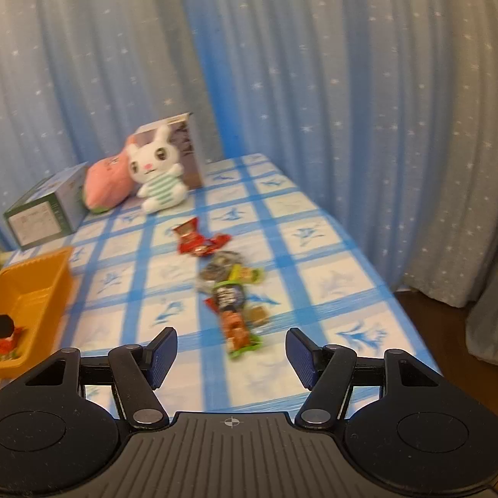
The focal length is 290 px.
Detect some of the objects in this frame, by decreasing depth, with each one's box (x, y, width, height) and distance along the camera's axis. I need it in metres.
- pink plush toy: [84, 147, 50, 67], 0.677 m
- blue star curtain: [185, 0, 269, 285], 0.669 m
- brown cardboard box: [133, 113, 71, 77], 0.631 m
- green white cardboard box: [4, 163, 84, 87], 0.626 m
- white bunny plush toy: [126, 124, 62, 90], 0.594 m
- red candy packet: [173, 217, 59, 40], 0.495 m
- snack packet: [213, 281, 48, 77], 0.375 m

